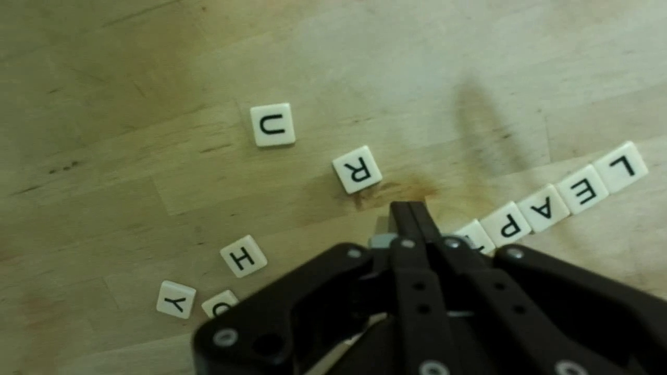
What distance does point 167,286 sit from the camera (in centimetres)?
20.8

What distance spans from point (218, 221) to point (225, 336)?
120mm

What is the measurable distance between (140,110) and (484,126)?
0.534 feet

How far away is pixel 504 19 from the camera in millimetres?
163

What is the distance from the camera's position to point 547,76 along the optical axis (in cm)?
16.9

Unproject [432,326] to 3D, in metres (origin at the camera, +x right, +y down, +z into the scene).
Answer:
(0.020, 0.029, 0.081)

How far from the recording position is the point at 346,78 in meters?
0.174

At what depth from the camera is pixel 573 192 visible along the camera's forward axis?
7.17 inches

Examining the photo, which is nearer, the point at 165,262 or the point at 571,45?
the point at 571,45

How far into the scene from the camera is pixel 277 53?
17.2 cm

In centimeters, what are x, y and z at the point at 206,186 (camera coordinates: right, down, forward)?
(-6.6, -0.1, 19.4)

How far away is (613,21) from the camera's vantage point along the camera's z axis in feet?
0.530

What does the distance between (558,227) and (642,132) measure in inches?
2.19

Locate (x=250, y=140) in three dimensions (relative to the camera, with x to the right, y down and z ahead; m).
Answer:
(-0.041, -0.024, 0.185)

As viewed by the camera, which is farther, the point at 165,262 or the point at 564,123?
the point at 165,262

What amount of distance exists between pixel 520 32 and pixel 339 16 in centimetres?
7.8

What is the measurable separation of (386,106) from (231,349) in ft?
0.419

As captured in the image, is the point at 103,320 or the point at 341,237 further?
the point at 103,320

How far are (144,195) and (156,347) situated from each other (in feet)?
0.312

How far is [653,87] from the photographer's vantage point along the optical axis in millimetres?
168

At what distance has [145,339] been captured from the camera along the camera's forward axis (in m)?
0.225
